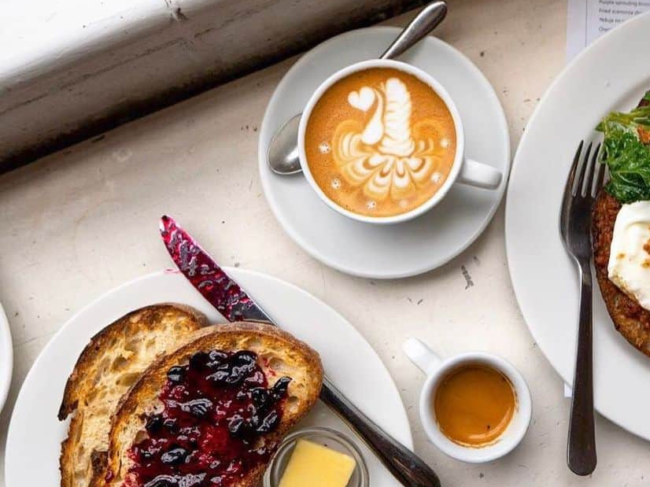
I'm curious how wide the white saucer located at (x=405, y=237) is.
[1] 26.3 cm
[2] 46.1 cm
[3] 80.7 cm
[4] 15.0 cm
[4]

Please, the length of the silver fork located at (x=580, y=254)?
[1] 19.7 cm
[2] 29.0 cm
[1]

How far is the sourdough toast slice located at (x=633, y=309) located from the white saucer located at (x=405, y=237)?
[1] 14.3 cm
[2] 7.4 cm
[1]

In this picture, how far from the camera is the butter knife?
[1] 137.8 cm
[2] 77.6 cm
[2]

